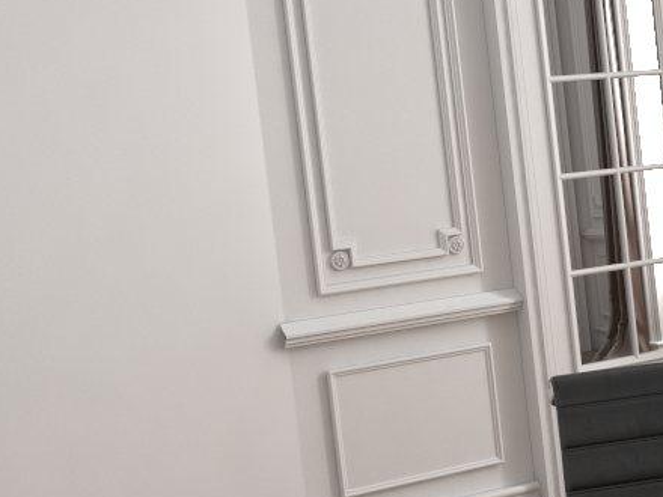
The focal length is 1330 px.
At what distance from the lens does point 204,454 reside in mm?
3964

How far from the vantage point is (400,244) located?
4314 mm

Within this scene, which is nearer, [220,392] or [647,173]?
[220,392]

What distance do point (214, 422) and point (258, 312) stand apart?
0.36m

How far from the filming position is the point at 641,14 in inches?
182

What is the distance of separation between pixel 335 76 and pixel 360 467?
1.24 m

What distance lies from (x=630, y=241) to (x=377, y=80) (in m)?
1.08

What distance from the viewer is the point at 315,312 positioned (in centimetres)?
420

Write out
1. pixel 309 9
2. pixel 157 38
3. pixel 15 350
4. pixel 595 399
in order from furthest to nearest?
pixel 309 9, pixel 157 38, pixel 15 350, pixel 595 399

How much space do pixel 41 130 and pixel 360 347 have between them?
1212 mm

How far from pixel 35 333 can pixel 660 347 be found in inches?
86.2

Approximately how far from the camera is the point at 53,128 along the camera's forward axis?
3.73 meters

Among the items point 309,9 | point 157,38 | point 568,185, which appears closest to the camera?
point 157,38

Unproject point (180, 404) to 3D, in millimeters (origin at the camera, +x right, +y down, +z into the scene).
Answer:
(-434, 453, 3925)

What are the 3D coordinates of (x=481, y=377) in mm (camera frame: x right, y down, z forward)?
(500, 430, 4412)

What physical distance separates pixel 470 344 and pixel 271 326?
70 centimetres

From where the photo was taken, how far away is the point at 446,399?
4361 mm

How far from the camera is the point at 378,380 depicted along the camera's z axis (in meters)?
4.27

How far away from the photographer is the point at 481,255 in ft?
14.5

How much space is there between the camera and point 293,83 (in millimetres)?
4178

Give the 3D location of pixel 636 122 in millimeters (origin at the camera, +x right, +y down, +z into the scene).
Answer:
(1073, -444, 4614)

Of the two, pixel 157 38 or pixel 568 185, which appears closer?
pixel 157 38

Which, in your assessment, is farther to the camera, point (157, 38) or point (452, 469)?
point (452, 469)
